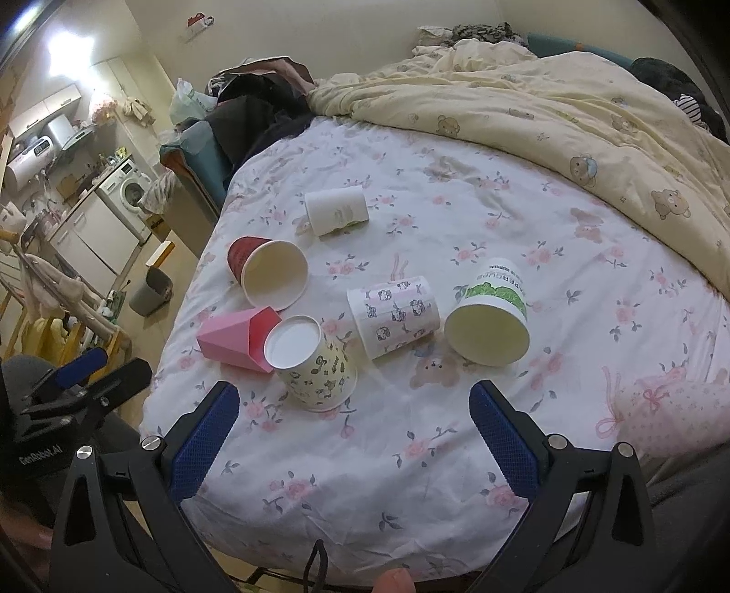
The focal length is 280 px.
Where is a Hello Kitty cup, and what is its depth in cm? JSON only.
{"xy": [393, 314], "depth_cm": 23.2}
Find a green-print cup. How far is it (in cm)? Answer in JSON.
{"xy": [485, 328], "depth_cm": 20.4}
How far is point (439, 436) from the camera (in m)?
0.19
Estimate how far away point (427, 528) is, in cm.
15.8
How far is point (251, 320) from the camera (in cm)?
26.1
